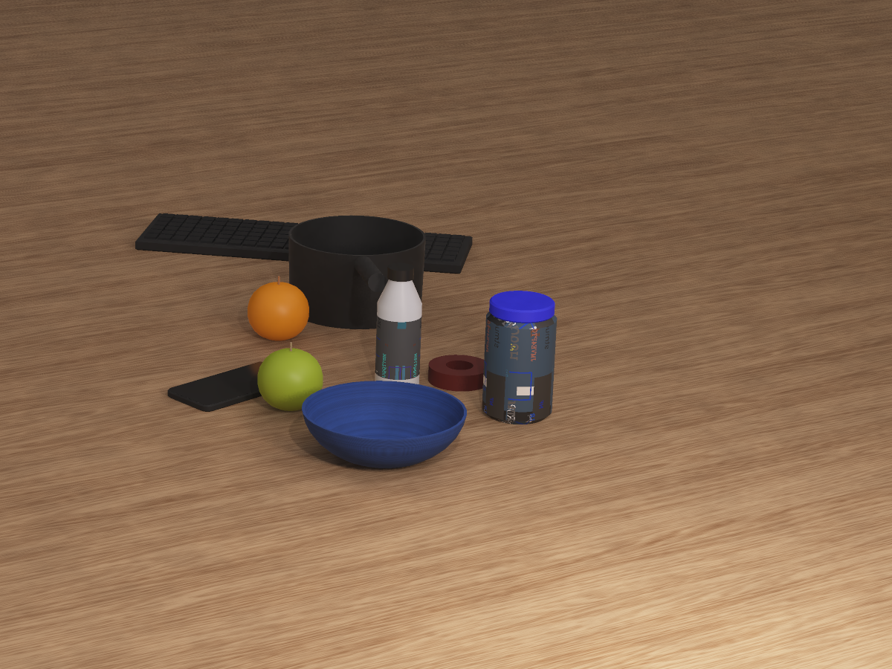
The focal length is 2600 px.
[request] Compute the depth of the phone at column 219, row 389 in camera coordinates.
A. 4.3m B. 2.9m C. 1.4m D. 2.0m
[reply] B
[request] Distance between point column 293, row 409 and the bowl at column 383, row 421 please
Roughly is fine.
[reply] 0.1m
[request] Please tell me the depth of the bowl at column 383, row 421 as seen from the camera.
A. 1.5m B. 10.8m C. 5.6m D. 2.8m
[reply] D
